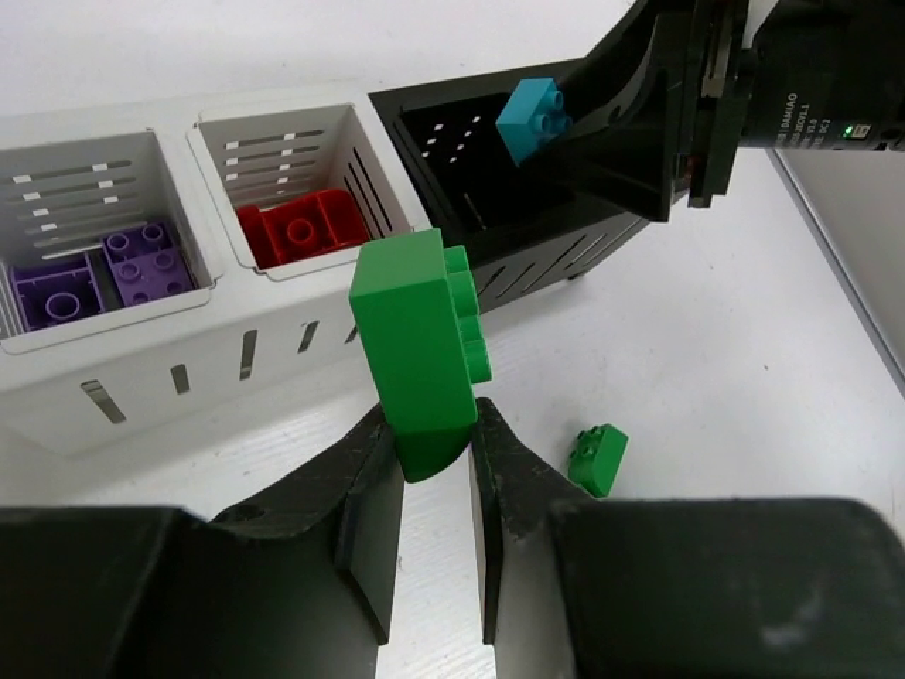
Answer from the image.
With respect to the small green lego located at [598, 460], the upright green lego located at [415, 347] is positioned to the left in the frame.
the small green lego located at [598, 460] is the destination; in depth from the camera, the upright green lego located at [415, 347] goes farther
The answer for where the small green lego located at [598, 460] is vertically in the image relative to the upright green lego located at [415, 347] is down.
